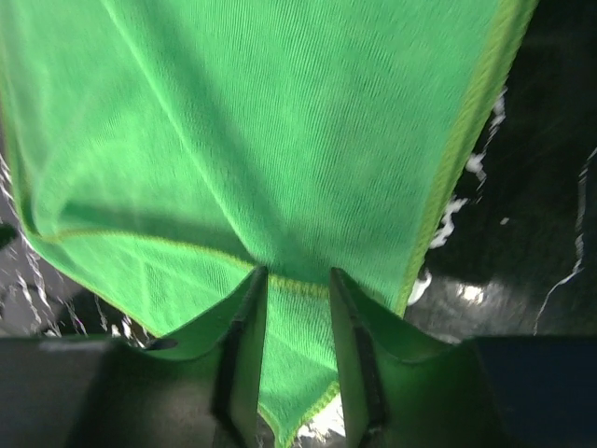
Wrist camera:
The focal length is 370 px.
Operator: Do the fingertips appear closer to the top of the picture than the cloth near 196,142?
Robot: No
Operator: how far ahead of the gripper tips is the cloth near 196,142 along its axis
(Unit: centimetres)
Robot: 6.3 centimetres
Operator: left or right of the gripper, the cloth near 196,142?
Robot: Left
